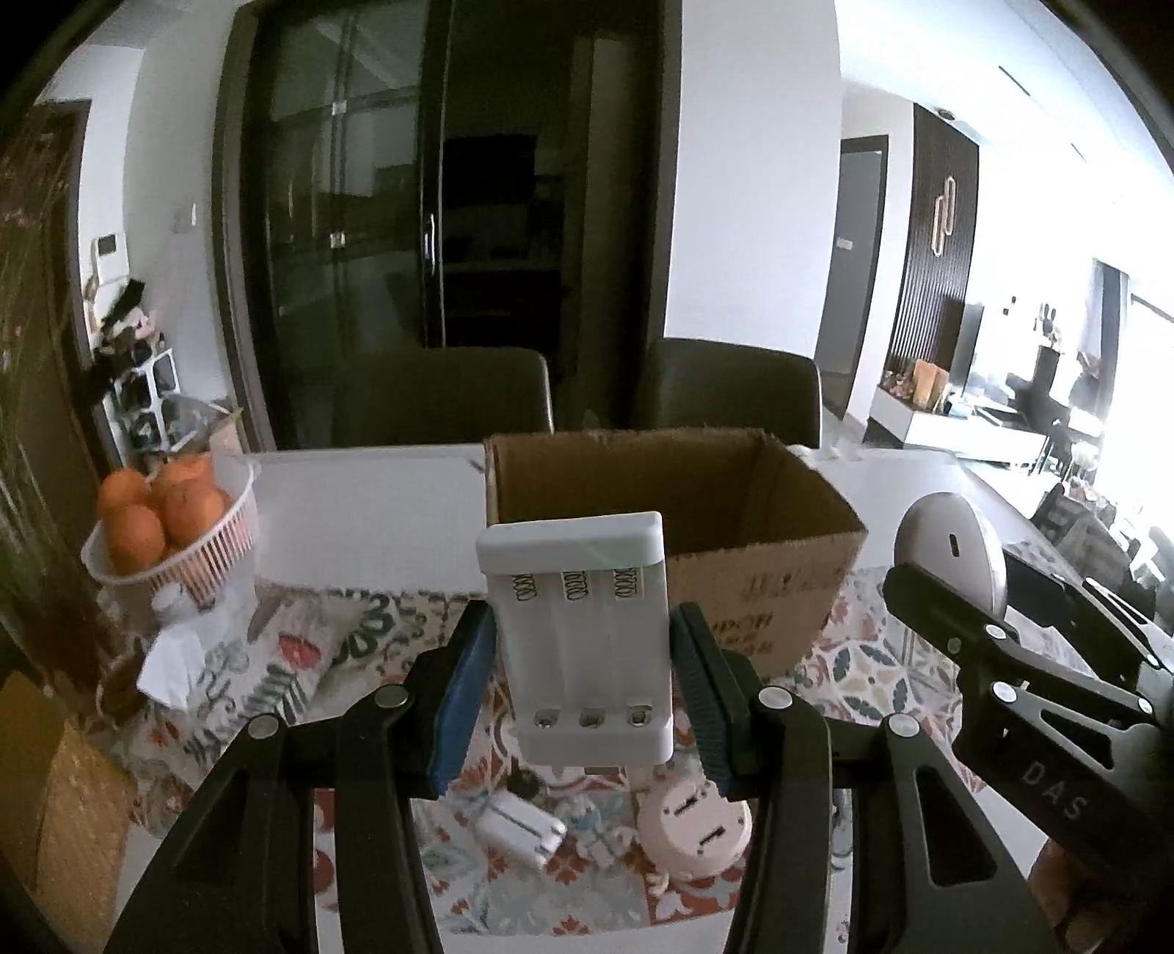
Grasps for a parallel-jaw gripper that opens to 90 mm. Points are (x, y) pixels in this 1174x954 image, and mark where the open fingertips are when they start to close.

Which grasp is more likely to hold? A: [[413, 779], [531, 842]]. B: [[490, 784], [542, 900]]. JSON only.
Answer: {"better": "B", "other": "finger_hits_object"}

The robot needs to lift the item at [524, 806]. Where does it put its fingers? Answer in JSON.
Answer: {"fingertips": [[499, 871], [544, 804]]}

